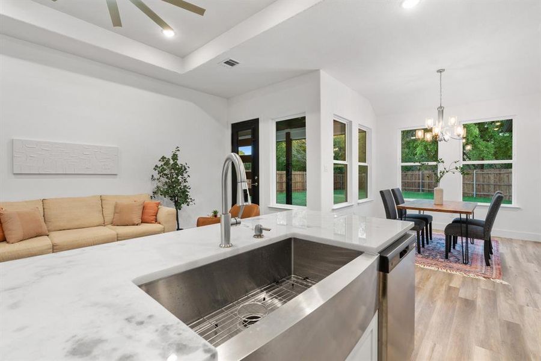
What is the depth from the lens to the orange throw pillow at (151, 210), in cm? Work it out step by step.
Edge pixels: (150, 200), (150, 223)
True size parallel to the image plane ≈ 32.6 cm
Size in pixels = 223 - 200 = 23 px
Focal length ≈ 260 px
Depth = focal length · true size / size in pixels = 260 · 32.6 / 23 = 368.5 cm
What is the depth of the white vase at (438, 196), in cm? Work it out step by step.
Edge pixels: (438, 186), (438, 204)
True size parallel to the image plane ≈ 28.5 cm
Size in pixels = 204 - 186 = 18 px
Depth = focal length · true size / size in pixels = 260 · 28.5 / 18 = 411.7 cm
